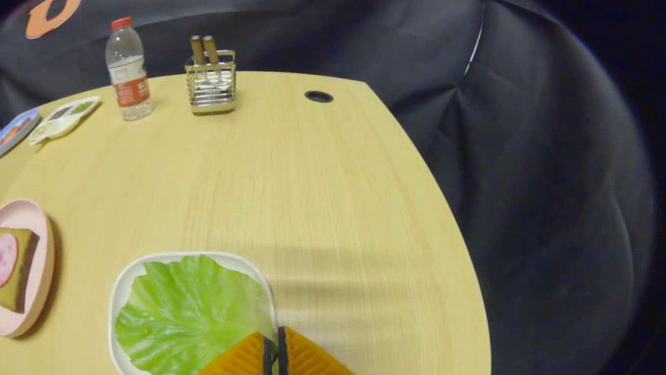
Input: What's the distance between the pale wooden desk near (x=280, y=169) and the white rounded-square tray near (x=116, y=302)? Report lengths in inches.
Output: 9.4 inches.
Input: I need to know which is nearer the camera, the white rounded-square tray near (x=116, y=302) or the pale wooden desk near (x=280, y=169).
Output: The white rounded-square tray.
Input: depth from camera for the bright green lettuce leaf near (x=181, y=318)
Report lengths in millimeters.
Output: 126 millimeters.
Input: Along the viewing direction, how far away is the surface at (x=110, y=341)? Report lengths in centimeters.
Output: 9.6 centimeters.
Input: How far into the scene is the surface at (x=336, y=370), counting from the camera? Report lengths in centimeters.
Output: 8.1 centimeters.
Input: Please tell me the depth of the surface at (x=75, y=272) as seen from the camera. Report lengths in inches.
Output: 5.0 inches.
